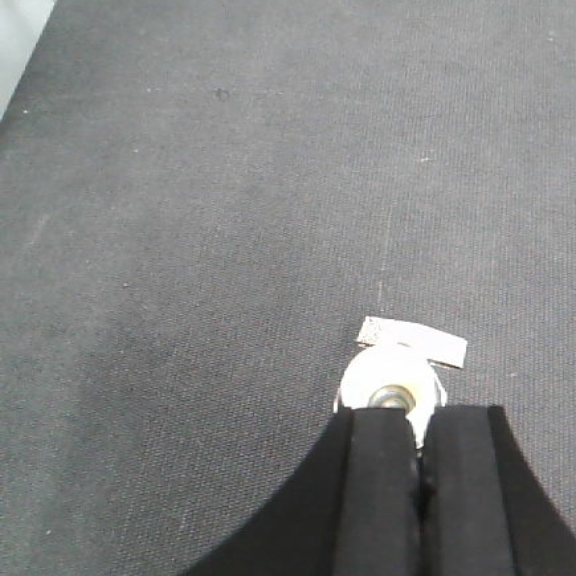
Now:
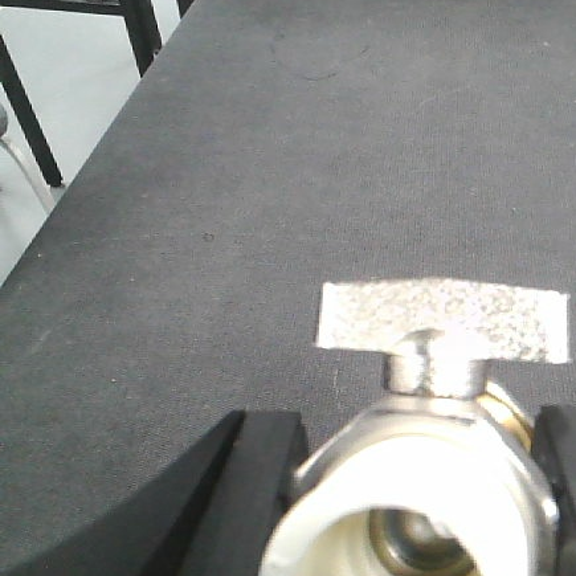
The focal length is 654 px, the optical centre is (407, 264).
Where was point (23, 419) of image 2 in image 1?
[28, 330]
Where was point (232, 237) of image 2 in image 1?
[252, 95]
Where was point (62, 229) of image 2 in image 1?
[49, 77]
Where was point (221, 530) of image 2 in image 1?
on the gripper
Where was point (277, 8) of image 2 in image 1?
out of view
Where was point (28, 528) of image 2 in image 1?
[46, 463]
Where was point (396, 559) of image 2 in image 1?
out of view
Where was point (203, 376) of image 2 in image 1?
[227, 284]
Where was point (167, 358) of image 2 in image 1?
[184, 258]
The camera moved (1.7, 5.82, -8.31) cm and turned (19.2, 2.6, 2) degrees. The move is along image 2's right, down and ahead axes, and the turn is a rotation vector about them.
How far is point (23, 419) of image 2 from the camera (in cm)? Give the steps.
Match in image 1: (28, 330)
Lens distortion: small
Without the rotation = (28, 330) rotated by (-19.2, -2.6, -2) degrees = (-48, 591)
Disparity in y = 591 - 419 = 172 px
Pixels from centre = 591 - 264 = 327 px
Depth = (focal length * move down - pixels from centre * move ahead) / disparity = (654 * 5.82 - 327 * (-8.31)) / 172 = (3806.28 - (-2717.37)) / 172 = 6523.65 / 172 = 37.9 cm
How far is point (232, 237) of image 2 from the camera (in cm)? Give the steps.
Match in image 1: (252, 95)
Lens distortion: small
Without the rotation = (252, 95) rotated by (-19.2, -2.6, -2) degrees = (223, 323)
Disparity in y = 323 - 237 = 86 px
Pixels from centre = 323 - 264 = 59 px
Depth = (focal length * move down - pixels from centre * move ahead) / disparity = (654 * 5.82 - 59 * (-8.31)) / 86 = (3806.28 - (-490.29)) / 86 = 4296.57 / 86 = 50.0 cm
